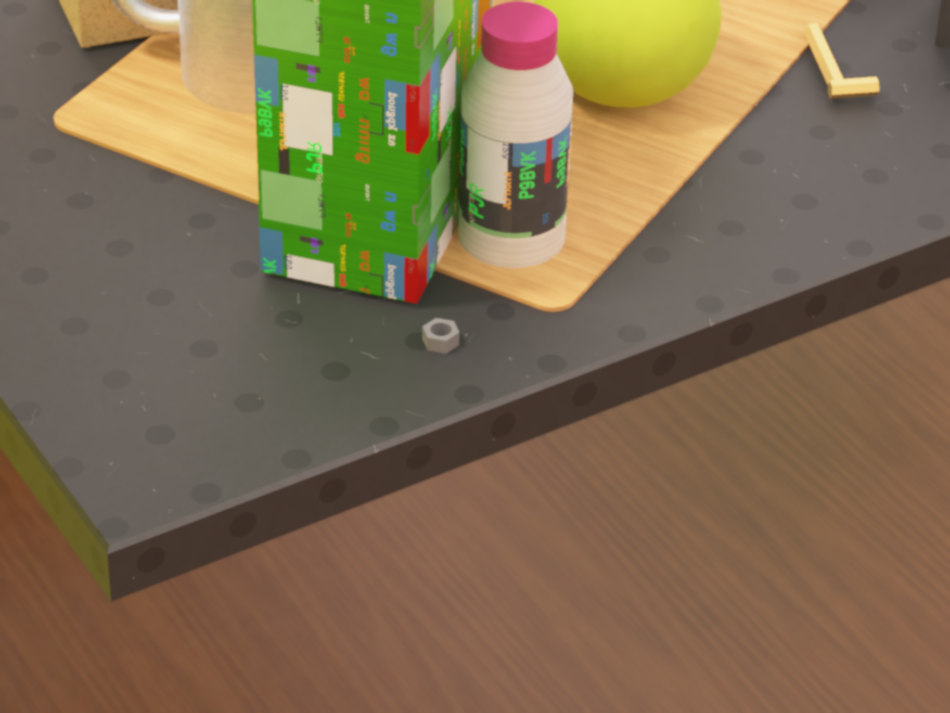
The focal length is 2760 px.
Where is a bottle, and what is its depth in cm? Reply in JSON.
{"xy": [515, 140], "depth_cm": 109.1}
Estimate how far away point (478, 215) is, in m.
1.120
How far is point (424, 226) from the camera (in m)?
1.096
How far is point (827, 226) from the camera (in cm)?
116.2
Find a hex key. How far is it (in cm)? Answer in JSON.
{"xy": [832, 71], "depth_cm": 123.7}
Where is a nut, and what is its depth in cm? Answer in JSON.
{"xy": [441, 335], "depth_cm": 109.8}
